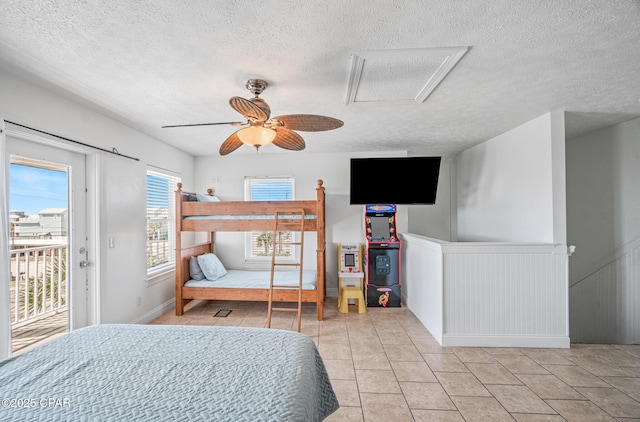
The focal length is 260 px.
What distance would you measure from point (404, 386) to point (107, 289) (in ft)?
10.3

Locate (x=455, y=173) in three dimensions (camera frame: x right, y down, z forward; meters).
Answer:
(2.54, -0.70, 4.80)

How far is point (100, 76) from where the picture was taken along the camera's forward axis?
1.95 metres

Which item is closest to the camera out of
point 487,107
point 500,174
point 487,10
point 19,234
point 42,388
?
point 42,388

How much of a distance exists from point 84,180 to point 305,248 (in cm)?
302

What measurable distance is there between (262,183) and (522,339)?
414 cm

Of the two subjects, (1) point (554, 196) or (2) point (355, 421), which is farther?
(1) point (554, 196)

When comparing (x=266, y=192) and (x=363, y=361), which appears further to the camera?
(x=266, y=192)

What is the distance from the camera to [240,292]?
3568mm

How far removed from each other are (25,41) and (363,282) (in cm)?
413

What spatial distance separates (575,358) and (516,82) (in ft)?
8.69

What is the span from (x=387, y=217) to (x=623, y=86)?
2.72m

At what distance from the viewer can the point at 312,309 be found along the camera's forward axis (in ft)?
12.7

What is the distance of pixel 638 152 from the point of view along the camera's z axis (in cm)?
306

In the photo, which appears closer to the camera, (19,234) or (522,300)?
(19,234)

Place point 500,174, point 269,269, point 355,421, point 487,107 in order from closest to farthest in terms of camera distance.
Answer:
1. point 355,421
2. point 487,107
3. point 500,174
4. point 269,269

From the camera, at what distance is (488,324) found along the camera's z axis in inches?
108

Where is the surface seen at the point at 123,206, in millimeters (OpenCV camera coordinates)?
(-2314, -53, 3016)

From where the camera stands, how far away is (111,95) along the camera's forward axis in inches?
88.7

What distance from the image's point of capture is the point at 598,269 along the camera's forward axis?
130 inches

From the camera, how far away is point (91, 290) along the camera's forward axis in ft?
8.79

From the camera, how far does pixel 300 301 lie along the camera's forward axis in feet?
10.8

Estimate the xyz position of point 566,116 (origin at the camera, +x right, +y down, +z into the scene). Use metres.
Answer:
(2.72, -1.04, 2.82)
